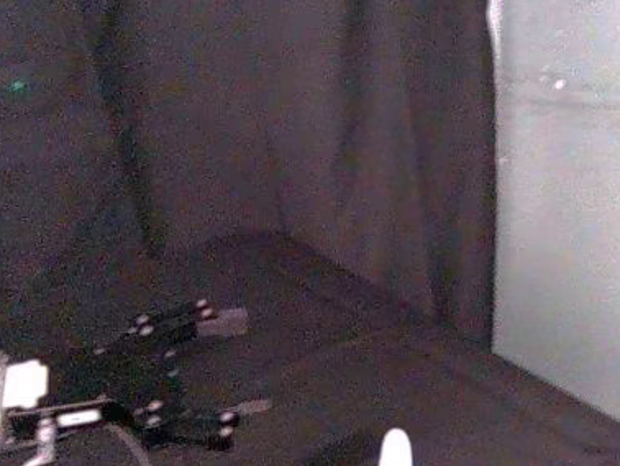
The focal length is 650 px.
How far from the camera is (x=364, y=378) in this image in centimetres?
56.7

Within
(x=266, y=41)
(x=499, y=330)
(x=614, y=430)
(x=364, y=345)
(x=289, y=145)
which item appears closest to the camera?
(x=614, y=430)

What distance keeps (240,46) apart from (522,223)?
447 mm

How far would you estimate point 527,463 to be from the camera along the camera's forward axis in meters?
0.449

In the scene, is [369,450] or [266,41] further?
[266,41]

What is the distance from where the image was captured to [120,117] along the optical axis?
2.577 feet

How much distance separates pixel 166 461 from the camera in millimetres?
494

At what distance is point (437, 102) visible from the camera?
2.827 feet

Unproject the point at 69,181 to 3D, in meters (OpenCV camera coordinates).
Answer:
(-0.281, -0.060, 0.779)

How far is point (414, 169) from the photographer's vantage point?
90.5 cm

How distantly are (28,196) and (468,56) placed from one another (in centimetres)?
56.0

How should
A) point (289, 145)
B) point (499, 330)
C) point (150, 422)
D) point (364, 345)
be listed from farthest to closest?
point (499, 330) > point (289, 145) > point (364, 345) > point (150, 422)

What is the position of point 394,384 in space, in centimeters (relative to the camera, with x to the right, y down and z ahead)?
(7.4, 13.3, 55.4)

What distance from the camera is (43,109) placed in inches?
29.17

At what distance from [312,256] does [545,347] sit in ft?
1.247

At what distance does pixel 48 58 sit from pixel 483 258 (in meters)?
0.610

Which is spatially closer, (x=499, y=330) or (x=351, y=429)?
(x=351, y=429)

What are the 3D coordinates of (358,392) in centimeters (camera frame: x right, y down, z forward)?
(4.2, 13.8, 54.8)

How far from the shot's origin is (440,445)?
478mm

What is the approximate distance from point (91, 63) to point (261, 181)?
26.1 centimetres

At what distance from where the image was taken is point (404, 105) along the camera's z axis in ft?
2.859

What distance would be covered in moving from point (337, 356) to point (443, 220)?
0.380 metres

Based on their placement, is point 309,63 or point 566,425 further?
point 309,63
